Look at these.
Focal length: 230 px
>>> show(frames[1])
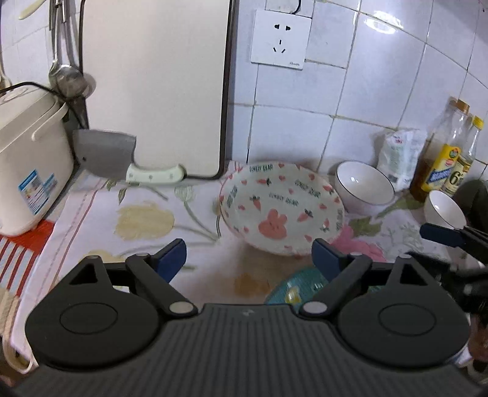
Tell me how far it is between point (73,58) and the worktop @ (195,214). ~37.5 cm
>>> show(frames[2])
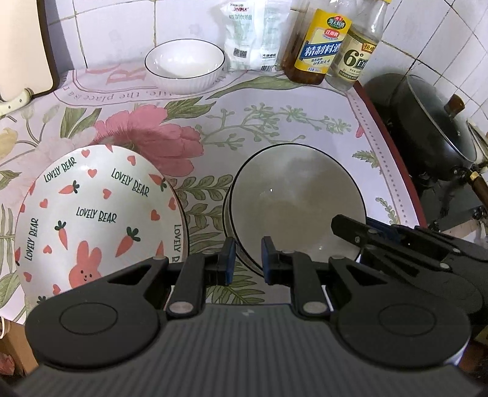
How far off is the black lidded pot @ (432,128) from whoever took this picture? ~30.5 cm
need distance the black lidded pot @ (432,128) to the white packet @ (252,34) ~36.5 cm
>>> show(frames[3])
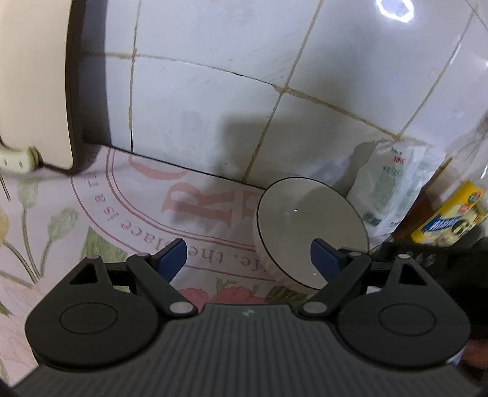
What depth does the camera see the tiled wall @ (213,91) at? ~20.5 cm
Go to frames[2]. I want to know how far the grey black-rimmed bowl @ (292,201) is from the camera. ~21.3 cm
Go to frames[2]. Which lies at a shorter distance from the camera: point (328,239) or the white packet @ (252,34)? Point (328,239)
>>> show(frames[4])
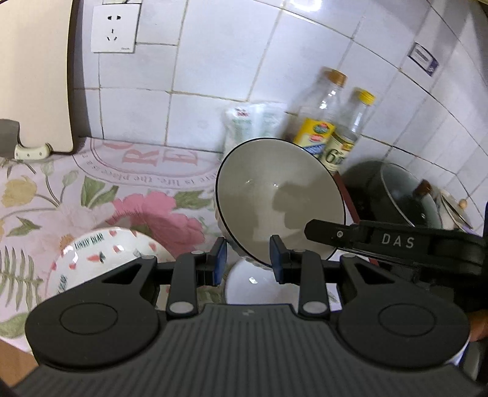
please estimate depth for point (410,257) ~9.8 cm
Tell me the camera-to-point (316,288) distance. ~7.0 cm
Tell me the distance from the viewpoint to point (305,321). ~5.4 cm
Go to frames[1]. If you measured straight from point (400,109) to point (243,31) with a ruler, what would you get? ~32.9 cm
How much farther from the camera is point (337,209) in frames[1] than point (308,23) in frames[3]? 20.6 cm
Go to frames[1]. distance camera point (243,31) ~29.3 cm
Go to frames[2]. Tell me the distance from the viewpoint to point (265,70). ~38.3 cm
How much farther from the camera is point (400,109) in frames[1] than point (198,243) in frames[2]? 12.1 cm
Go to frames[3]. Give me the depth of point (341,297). ~6.4 cm
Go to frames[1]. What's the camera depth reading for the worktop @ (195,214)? ~35.4 cm
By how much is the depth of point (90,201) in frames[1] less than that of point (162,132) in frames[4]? 11.7 cm
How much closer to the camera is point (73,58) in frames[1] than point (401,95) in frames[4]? 16.0 cm
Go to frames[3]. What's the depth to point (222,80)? ~19.6 cm
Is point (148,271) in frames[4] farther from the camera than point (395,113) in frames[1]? No
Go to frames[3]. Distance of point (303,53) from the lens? ~17.0 cm
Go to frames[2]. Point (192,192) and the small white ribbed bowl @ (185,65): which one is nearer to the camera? Point (192,192)
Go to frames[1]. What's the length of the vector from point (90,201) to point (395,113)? ~60.1 cm
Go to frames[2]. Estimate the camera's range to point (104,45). ~29.9 cm
